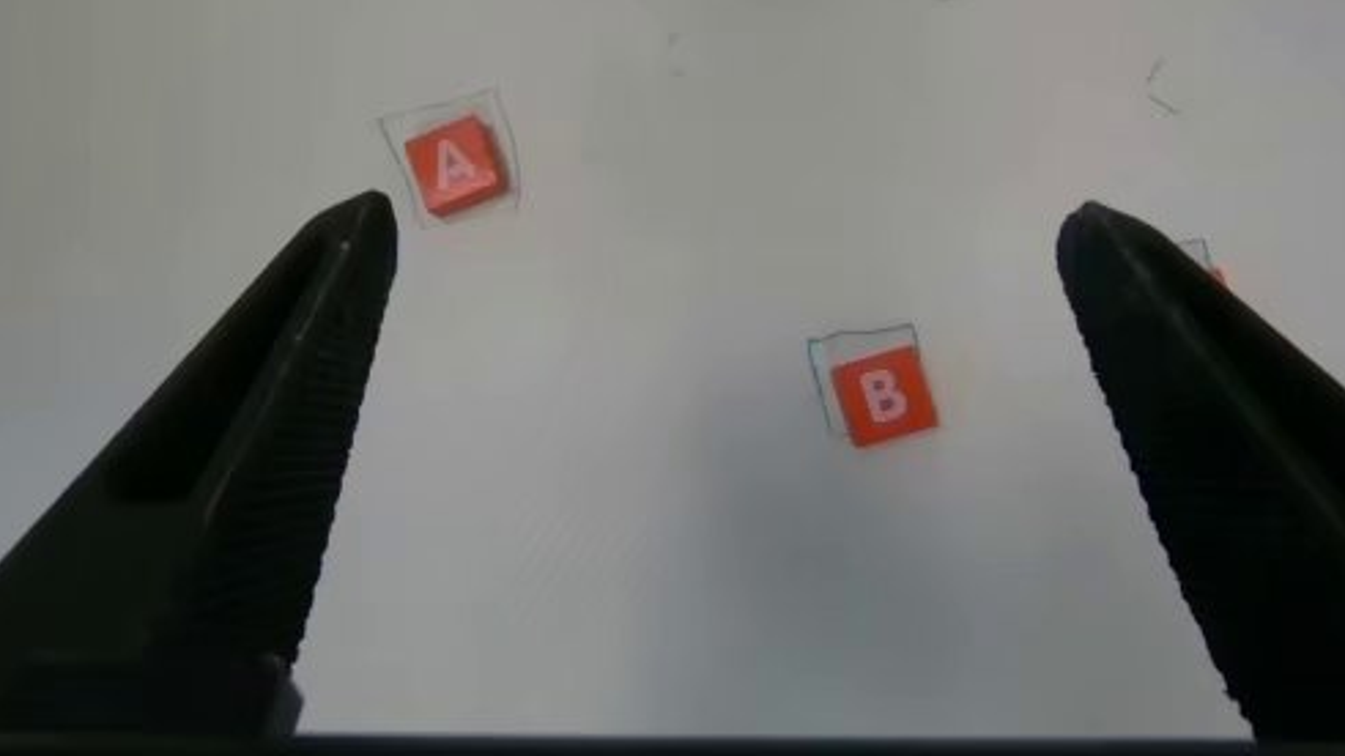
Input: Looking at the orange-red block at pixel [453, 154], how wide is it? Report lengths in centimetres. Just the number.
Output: 3.2
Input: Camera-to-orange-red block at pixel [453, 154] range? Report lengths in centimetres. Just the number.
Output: 33.4
